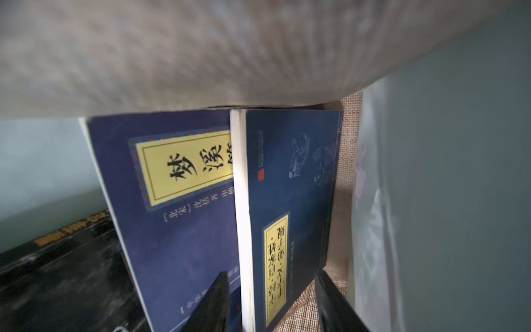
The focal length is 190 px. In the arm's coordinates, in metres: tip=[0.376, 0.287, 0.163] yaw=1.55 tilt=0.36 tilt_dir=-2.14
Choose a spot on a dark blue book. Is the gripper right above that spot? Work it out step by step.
Dark blue book: pixel (290, 201)
Where the gripper would land: (292, 213)
Offset right in the picture: about -0.002 m
Offset up in the picture: about 0.010 m
Picture right, in the arm's axes = (cos(yaw), sin(yaw)) = (cos(1.55), sin(1.55)) = (0.021, 1.000)
Picture up, in the arm's axes = (-sin(yaw), cos(yaw)) = (-1.000, 0.021)
Move = offset right * picture right + offset up * picture up = -0.002 * (0.021, 1.000) + 0.010 * (-1.000, 0.021) = (-0.010, -0.002) m
Target = tip + move = (0.376, 0.287) + (-0.010, -0.002) = (0.366, 0.285) m
Distance to move = sqrt((-0.010)^2 + (-0.002)^2) = 0.010 m
Lined up (within 0.02 m)? 0.010 < 0.02, so yes
